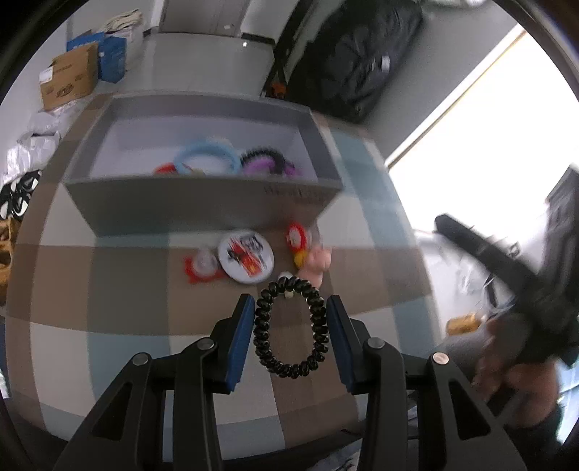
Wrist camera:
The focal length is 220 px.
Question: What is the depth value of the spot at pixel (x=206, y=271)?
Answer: About 135 mm

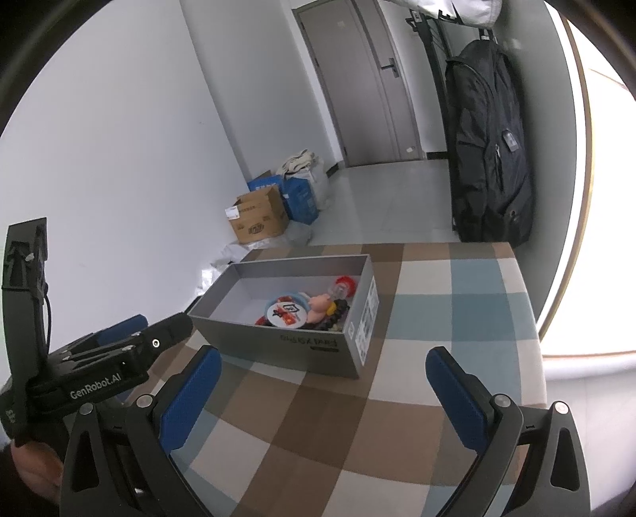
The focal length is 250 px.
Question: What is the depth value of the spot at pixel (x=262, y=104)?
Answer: About 1380 mm

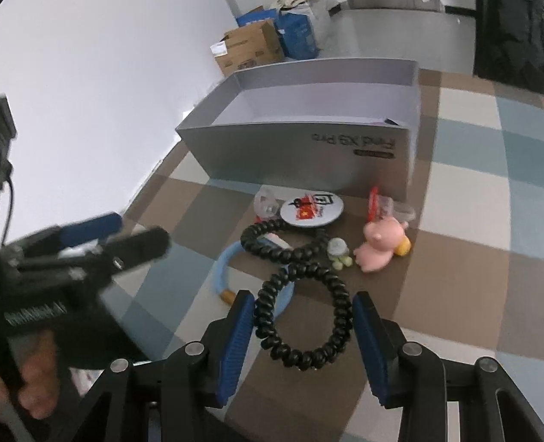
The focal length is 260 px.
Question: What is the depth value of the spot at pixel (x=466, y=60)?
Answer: About 867 mm

